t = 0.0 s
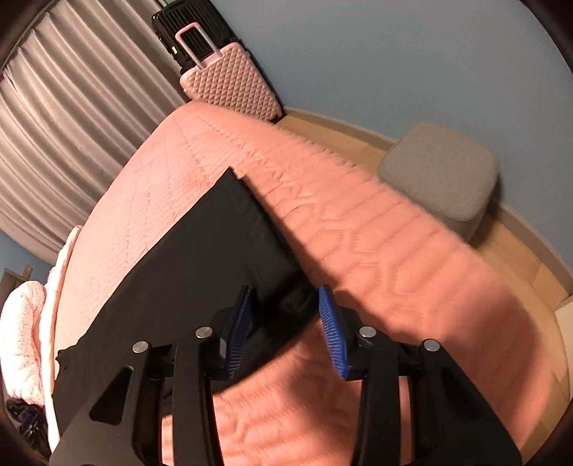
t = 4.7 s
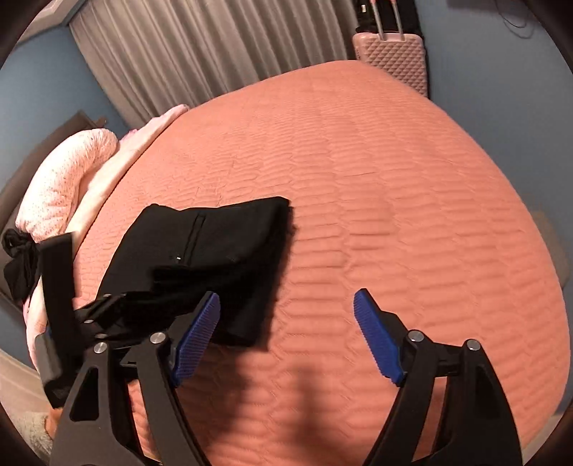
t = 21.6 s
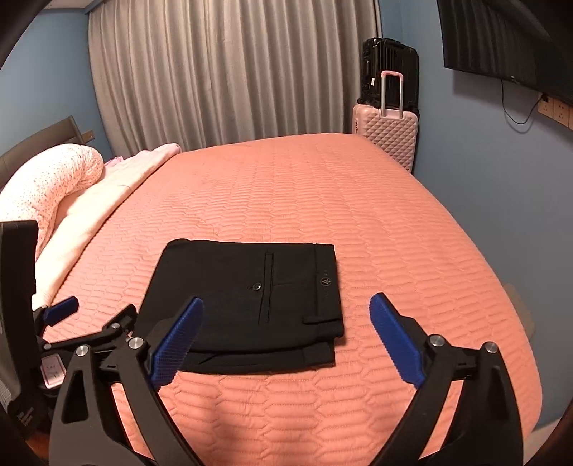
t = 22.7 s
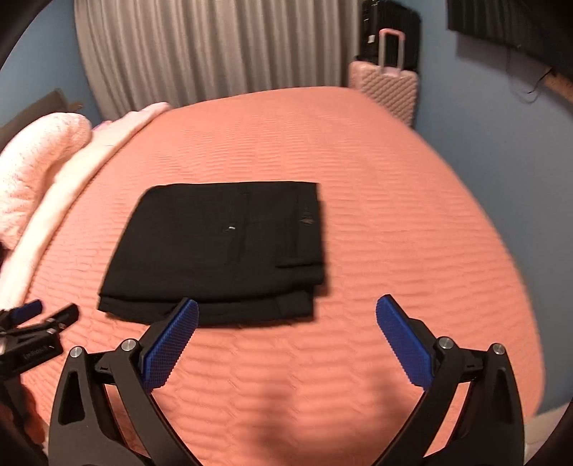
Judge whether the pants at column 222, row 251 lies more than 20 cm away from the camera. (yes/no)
yes
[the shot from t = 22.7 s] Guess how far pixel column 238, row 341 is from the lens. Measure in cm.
23.6 cm
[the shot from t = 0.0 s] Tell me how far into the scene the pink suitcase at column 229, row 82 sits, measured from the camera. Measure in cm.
111.5 cm
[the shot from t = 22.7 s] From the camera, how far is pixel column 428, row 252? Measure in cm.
28.9 cm
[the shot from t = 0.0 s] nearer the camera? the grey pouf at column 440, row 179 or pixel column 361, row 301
pixel column 361, row 301
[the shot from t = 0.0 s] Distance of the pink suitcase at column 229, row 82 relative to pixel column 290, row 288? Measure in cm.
145.6 cm
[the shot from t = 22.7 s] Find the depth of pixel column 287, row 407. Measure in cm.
18.4 cm
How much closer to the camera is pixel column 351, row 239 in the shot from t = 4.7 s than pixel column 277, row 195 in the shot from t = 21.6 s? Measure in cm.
40.8 cm
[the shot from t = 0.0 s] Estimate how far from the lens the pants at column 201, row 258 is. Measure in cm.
18.0 cm
